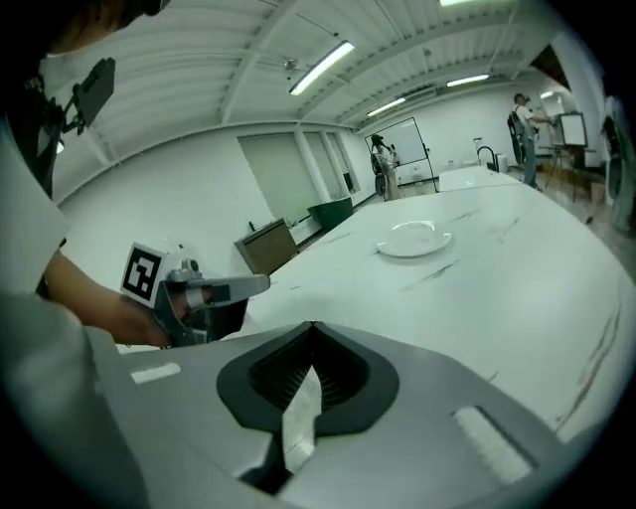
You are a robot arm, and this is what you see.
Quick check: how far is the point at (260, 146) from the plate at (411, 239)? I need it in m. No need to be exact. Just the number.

3.55

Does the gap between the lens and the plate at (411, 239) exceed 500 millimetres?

Nope.

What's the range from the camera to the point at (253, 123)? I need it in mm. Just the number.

2467

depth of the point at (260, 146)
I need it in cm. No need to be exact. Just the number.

272

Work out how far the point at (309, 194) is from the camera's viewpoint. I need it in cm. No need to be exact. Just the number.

356

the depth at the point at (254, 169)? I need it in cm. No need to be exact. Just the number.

267

